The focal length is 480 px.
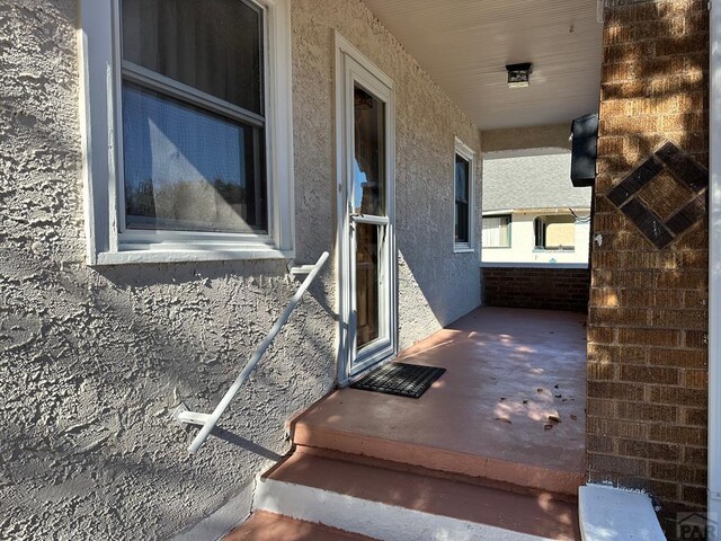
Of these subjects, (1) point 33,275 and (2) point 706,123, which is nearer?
(1) point 33,275

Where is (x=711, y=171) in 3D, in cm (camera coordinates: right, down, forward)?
(135, -38, 184)

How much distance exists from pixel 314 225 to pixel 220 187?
2.65 feet

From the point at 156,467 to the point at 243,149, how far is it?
1.58 metres

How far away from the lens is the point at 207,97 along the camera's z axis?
7.52ft

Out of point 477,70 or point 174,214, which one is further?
point 477,70

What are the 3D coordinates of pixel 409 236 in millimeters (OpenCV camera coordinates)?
(505, -354, 4902)

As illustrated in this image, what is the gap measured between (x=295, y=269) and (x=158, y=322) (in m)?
0.96

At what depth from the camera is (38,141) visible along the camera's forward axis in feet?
4.94

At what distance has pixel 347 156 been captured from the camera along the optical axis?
3496 millimetres

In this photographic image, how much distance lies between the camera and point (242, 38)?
8.32 ft

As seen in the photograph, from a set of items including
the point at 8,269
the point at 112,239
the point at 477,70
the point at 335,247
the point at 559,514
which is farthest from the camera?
the point at 477,70

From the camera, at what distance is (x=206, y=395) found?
85.8 inches

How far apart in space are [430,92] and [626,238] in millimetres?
4050

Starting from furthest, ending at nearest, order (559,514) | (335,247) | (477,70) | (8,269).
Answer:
(477,70)
(335,247)
(559,514)
(8,269)

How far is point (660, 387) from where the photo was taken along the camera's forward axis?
1.98 meters

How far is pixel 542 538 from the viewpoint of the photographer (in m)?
1.97

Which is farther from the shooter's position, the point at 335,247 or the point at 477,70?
the point at 477,70

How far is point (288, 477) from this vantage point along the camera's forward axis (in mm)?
2506

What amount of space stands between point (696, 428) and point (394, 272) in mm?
2810

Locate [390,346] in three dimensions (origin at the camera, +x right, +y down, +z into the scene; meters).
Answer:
(0.27, 0.70, 4.38)

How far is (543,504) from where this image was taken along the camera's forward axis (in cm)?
220

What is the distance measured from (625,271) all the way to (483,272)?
6.67 metres
